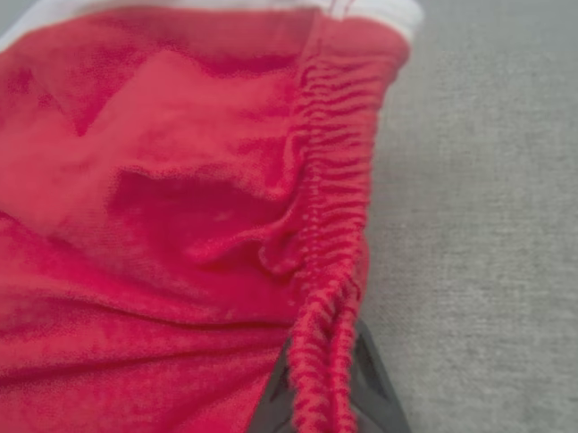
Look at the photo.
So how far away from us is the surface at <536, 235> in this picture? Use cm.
9.6 cm, roughly.
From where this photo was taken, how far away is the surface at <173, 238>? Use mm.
Somewhere near 107 mm.
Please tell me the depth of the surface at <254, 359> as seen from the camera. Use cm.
About 9.6 cm from the camera.
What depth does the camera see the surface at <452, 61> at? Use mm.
The surface at <452, 61> sits about 154 mm away.
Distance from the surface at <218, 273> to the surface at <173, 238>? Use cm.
Close to 1.4 cm.
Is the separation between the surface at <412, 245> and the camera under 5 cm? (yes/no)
No.
